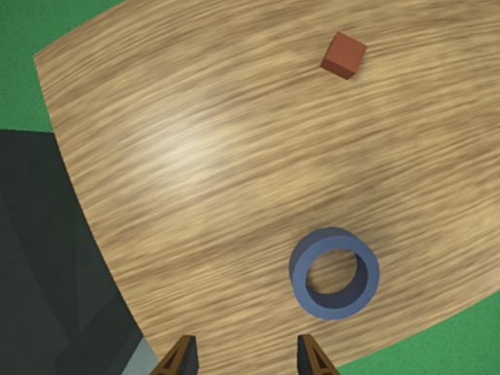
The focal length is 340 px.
tool tip to the cube at pixel (343, 56), in tool frame
(Unit: centimeters)
Answer:
Right by 10.1cm, up by 18.9cm and forward by 26.6cm
What lateral correction lines the TCP up with the roll of tape at pixel (348, 294), in centimeters?
Answer:
Right by 11.8cm
Relative to the gripper, how far over to the left or right is the spot at (448, 141), in centimeters?
Answer:
Right by 26.2cm
